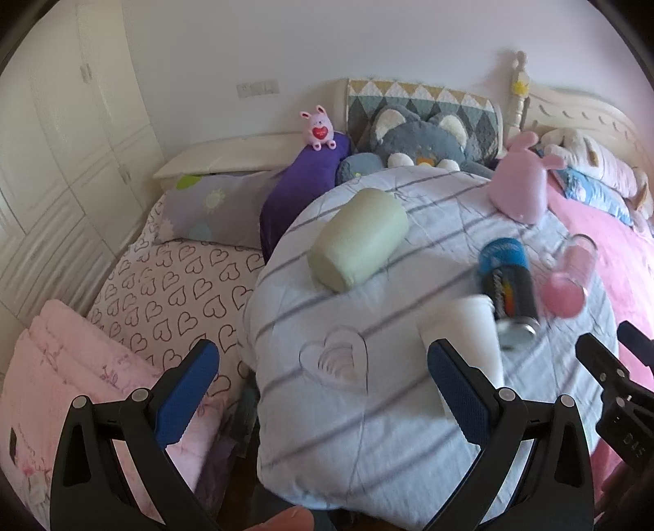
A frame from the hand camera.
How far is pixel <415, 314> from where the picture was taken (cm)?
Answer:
24.4 centimetres or so.
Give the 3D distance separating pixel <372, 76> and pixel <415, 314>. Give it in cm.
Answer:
approx 115.8 centimetres
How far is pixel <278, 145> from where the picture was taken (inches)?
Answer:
About 45.7 inches.
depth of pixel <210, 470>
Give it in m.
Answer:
I'd estimate 0.447 metres.
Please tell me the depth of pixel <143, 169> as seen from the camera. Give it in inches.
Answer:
54.2 inches or so.
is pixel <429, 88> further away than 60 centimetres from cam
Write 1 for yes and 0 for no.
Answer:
1
